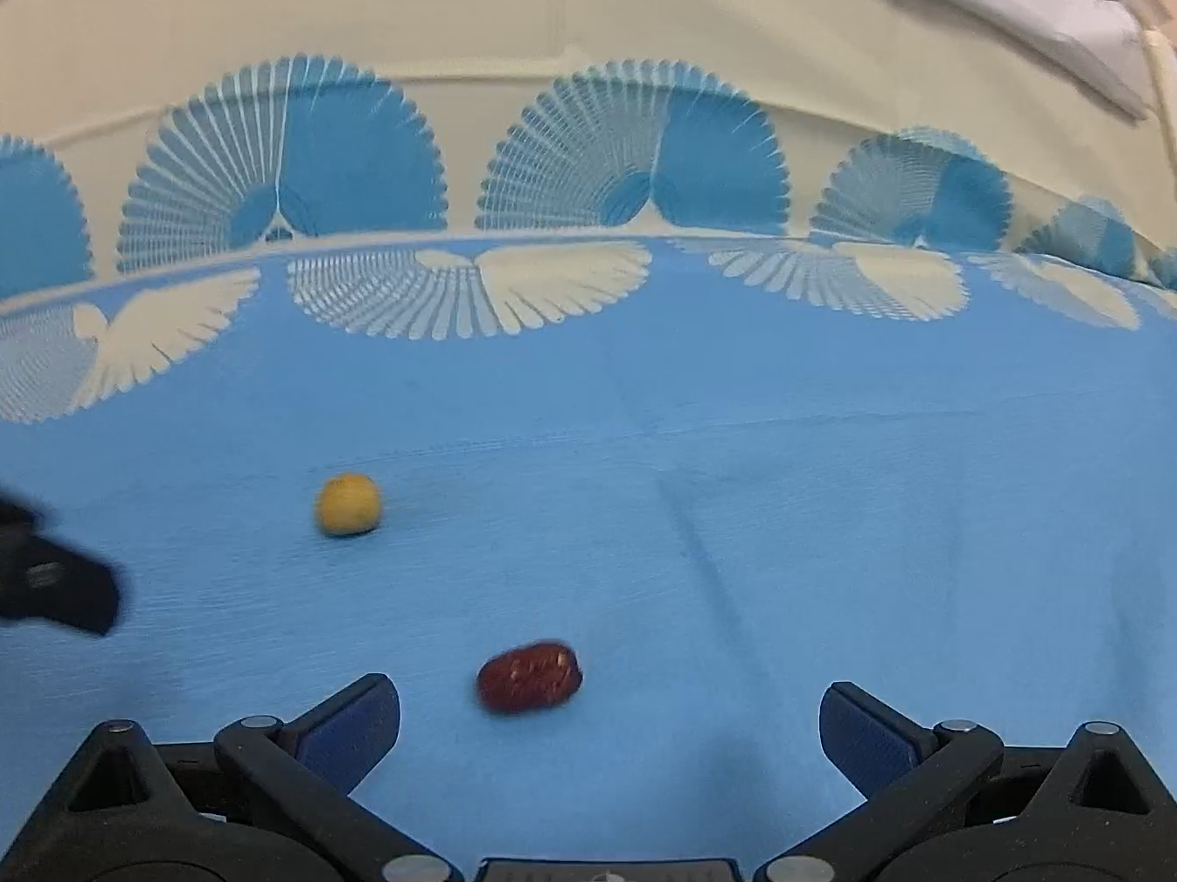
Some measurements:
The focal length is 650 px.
Query: Suppose the wrinkled red date seen at (540, 676) stays put and the yellow-brown speckled round fruit seen at (352, 503) gets nudged away from it. Seen from the camera, does the yellow-brown speckled round fruit seen at (352, 503) slide right or left? Return JSON.
Result: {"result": "left"}
Query: In image pixels, stepping by dx = x of the yellow-brown speckled round fruit seen at (352, 503) minus x of the wrinkled red date seen at (540, 676) moves you which way, right or left? Return JSON.
Result: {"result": "left"}
